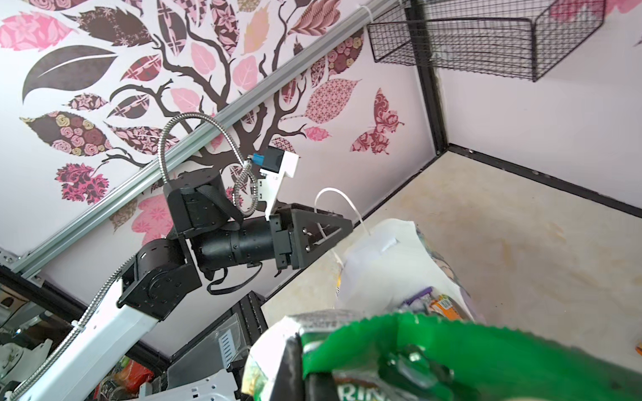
Give an estimate of the distance between the surface at (x=274, y=113) and the surface at (x=202, y=44). Round it.
20cm
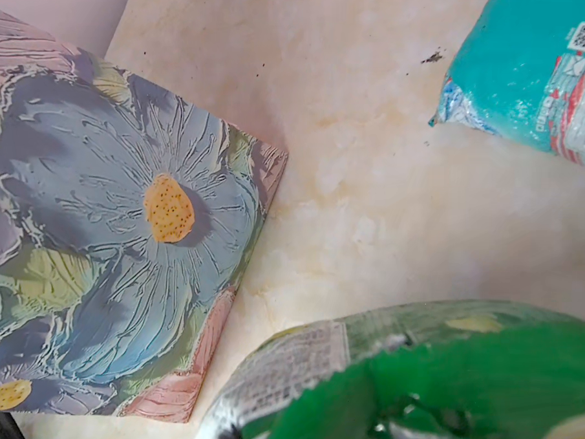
Give an estimate of the distance between the surface at (x=476, y=242) and the surface at (x=294, y=225). Round it.
12cm
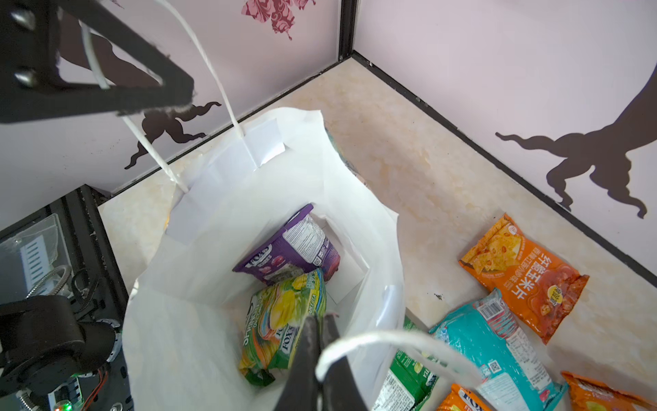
Give an estimate of the distance between the surface at (x=239, y=225) and the surface at (x=111, y=221). Round it.
38cm
